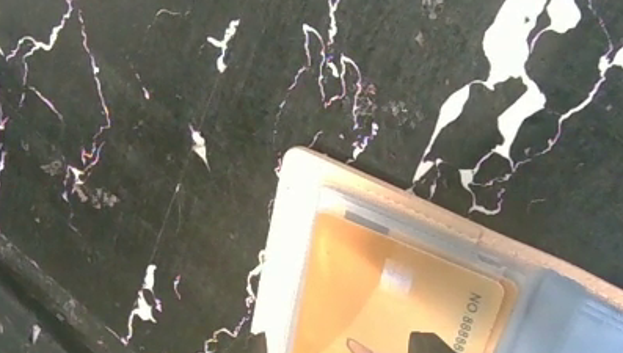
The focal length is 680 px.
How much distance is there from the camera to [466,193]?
17.2 cm

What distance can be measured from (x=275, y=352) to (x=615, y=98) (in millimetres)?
124

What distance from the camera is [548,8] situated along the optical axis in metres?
0.149

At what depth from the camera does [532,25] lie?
0.152 m

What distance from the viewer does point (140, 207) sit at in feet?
0.774

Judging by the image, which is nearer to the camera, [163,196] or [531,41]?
[531,41]

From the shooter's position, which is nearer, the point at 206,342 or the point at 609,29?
the point at 609,29

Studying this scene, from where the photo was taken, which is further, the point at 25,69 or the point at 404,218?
the point at 25,69

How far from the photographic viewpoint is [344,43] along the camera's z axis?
0.582ft

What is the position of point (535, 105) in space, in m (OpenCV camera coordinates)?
(0.051, -0.016, 0.156)

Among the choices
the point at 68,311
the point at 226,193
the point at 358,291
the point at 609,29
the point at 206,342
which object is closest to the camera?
the point at 609,29

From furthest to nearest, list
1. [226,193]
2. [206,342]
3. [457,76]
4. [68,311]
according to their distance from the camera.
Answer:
[68,311] → [206,342] → [226,193] → [457,76]

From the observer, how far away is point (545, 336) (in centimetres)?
16.2

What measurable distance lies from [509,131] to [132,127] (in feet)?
0.403

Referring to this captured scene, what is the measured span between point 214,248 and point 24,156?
0.089 m

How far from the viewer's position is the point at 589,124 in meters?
0.151

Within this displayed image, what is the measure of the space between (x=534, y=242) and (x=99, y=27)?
146 millimetres

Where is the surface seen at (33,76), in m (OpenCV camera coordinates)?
(-0.095, -0.034, 0.244)

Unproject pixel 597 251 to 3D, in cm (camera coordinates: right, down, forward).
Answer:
(6.8, 1.8, 15.7)

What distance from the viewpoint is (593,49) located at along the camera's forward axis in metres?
0.146

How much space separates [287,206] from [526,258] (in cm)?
6.7

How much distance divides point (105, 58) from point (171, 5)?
0.034 meters

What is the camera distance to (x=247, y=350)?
0.414 ft
